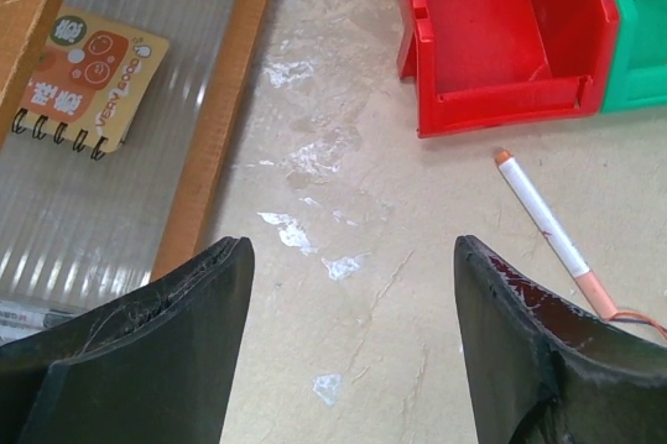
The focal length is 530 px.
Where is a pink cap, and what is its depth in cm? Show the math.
Position in the image: (592, 288)
Edges: (583, 275), (610, 316)
Size in the image = √((610 − 583)² + (316 − 275)²) = 49 px
Actual size ≈ 3.0 cm
Distance from the camera = focal length × actual size ÷ size in the image = 530 × 3.0 ÷ 49 = 32.4 cm
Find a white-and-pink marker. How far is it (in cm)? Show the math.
Position in the image: (526, 191)
Edges: (499, 152), (611, 317)
Size in the image = √((611 − 499)² + (317 − 152)²) = 199 px
Actual size ≈ 12.4 cm
Distance from the camera = focal length × actual size ÷ size in the image = 530 × 12.4 ÷ 199 = 33.0 cm
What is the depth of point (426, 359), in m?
0.320
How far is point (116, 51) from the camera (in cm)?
32.8
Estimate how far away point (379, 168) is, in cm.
35.0
